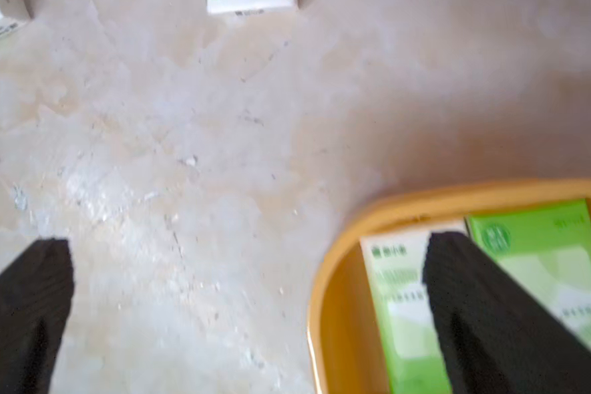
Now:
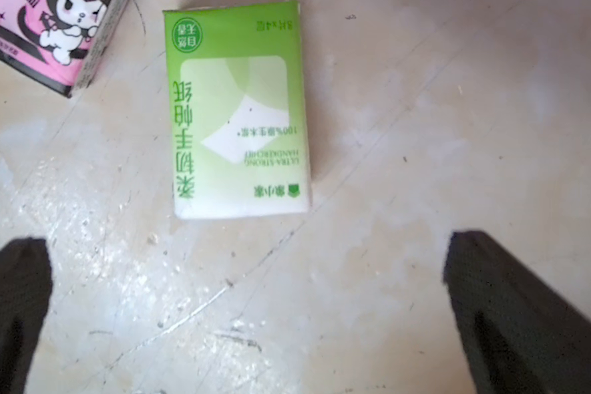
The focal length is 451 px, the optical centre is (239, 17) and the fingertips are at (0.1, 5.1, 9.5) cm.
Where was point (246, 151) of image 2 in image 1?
out of view
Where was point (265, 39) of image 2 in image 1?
out of view
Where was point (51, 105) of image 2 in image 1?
out of view
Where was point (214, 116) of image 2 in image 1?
out of view
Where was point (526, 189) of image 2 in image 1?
[447, 8]
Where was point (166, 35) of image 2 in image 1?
out of view
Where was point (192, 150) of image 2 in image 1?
out of view
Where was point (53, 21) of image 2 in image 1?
out of view
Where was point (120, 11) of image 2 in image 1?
out of view
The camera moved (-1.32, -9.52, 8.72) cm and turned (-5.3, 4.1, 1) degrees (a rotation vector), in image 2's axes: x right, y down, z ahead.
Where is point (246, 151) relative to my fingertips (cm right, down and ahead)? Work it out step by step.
Same point in image 1: out of view, so can't triangulate
Depth ~ 16.2 cm
Right of the camera ~ 0.3 cm
Down from the camera ~ 4.5 cm
From the fingertips = (right, down, depth) - fingertips = (0.3, 4.5, 16.2) - (0.1, 5.1, 9.5) = (0.2, -0.6, 6.7) cm
Between the fingers? no
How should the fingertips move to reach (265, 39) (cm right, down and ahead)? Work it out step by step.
Same point in image 1: out of view, so can't triangulate
Depth ~ 16.3 cm
Right of the camera = (x - centre x) * depth / focal length = (265 - 239) * 16.3 / 451 = 0.9 cm
Down from the camera = (y - centre y) * depth / focal length = (39 - 17) * 16.3 / 451 = 0.8 cm
From the fingertips = (right, down, depth) - fingertips = (0.9, 0.8, 16.3) - (0.1, 5.1, 9.5) = (0.8, -4.3, 6.8) cm
Between the fingers? no
